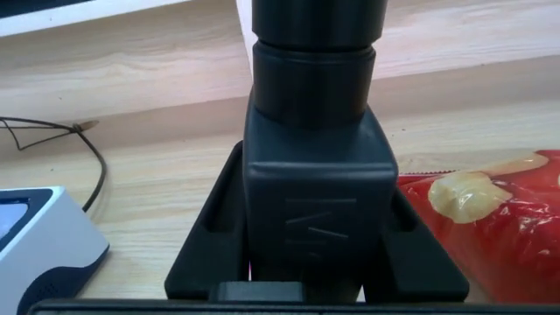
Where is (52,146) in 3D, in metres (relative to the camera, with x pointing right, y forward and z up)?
(-0.353, 0.447, 0.020)

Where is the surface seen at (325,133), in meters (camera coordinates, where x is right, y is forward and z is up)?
(0.012, 0.071, 0.006)

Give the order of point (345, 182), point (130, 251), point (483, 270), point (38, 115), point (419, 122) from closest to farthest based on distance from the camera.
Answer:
1. point (345, 182)
2. point (483, 270)
3. point (130, 251)
4. point (419, 122)
5. point (38, 115)

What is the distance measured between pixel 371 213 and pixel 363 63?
3.5 centimetres

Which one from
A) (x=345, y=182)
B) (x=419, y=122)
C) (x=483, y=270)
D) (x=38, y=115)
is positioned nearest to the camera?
(x=345, y=182)

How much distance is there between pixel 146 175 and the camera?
1.084 ft

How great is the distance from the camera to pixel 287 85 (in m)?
0.068

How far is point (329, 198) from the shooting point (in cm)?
6.5

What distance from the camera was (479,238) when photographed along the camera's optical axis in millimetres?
137

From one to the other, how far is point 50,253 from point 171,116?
31.3 centimetres

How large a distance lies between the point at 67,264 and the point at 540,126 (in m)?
0.432

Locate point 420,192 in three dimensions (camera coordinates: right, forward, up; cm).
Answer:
(8.9, 17.7, -2.0)

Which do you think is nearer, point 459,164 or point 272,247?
point 272,247

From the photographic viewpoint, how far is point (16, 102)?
521 millimetres

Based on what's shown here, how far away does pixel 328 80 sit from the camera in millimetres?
65

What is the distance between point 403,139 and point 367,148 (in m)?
0.264

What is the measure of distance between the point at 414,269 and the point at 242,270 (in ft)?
0.137

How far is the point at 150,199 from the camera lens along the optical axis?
0.290 meters

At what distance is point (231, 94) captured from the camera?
1.592 ft

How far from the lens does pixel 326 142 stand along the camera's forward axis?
69mm

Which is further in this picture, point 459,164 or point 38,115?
point 38,115

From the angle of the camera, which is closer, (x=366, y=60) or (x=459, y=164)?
(x=366, y=60)
